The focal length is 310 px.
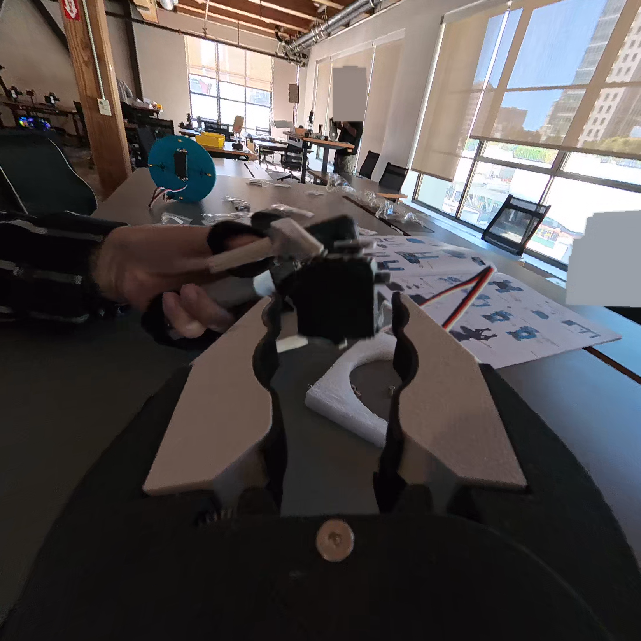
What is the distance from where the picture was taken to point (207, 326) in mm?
235

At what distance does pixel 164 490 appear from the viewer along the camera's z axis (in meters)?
0.063

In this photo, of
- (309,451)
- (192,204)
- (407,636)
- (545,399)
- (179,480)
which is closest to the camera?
(407,636)

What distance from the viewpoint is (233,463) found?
6.7 cm

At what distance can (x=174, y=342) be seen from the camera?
24.5 cm

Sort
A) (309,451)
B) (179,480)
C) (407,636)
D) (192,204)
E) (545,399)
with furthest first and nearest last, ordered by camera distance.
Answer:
(192,204) → (545,399) → (309,451) → (179,480) → (407,636)

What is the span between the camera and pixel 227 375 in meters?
0.090

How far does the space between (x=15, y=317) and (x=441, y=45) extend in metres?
6.094

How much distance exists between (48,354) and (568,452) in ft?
1.030

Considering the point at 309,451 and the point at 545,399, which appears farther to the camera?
the point at 545,399

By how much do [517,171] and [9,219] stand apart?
15.360 feet

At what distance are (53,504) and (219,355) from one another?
0.140 meters

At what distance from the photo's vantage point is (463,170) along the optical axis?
445.6 centimetres

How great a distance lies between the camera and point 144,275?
0.242m

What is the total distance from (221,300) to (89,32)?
13.344 ft

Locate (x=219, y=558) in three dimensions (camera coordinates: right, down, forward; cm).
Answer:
(-1.5, 3.7, 4.9)

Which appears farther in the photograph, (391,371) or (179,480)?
(391,371)

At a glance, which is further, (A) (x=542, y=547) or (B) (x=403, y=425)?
(B) (x=403, y=425)

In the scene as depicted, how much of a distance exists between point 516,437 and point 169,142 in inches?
28.52

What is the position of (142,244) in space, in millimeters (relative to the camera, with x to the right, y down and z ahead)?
(-129, -56, 239)

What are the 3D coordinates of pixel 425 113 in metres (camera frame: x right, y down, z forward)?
(1.690, -3.270, 4.868)

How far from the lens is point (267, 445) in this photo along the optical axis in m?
0.071

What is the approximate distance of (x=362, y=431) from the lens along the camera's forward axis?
0.678 feet
